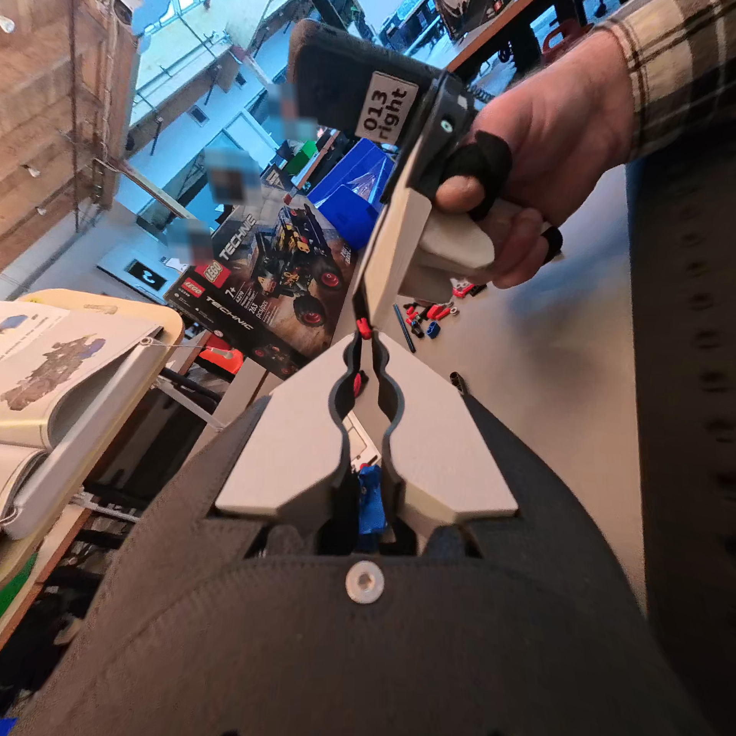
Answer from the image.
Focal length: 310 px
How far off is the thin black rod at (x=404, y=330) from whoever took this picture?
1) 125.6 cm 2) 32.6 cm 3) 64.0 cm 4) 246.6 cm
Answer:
2
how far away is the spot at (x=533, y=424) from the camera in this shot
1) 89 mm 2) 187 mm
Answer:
2
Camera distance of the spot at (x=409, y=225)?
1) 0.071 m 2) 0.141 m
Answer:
2
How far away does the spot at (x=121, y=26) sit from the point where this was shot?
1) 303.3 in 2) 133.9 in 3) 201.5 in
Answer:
2
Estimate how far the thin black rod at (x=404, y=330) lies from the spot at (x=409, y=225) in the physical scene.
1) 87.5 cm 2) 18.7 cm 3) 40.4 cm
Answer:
2
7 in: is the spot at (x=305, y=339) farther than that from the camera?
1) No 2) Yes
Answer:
2
